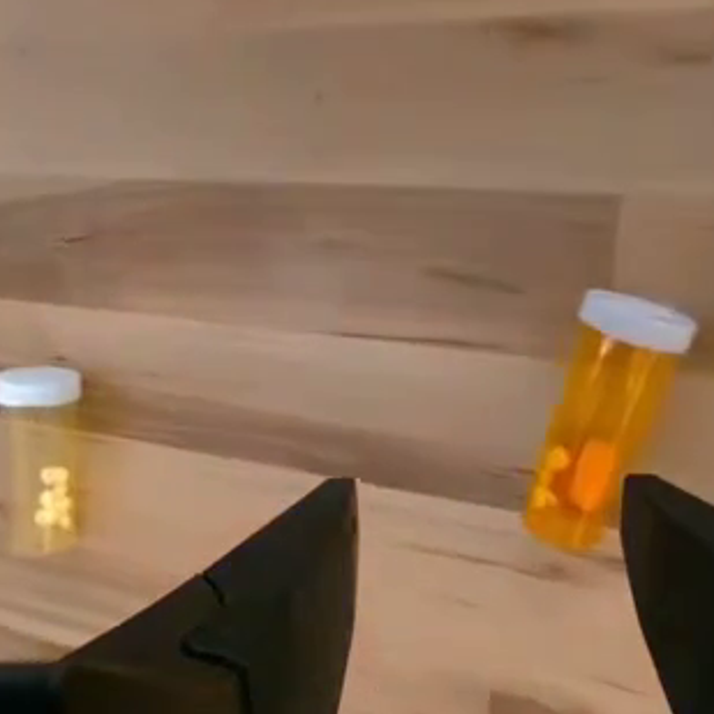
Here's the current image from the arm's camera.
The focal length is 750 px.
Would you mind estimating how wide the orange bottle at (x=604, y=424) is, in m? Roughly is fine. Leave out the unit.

0.02

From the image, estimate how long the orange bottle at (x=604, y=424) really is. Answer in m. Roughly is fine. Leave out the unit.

0.07

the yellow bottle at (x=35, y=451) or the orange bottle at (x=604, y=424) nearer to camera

orange bottle

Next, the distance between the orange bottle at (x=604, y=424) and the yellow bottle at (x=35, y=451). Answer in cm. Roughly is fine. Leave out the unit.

20

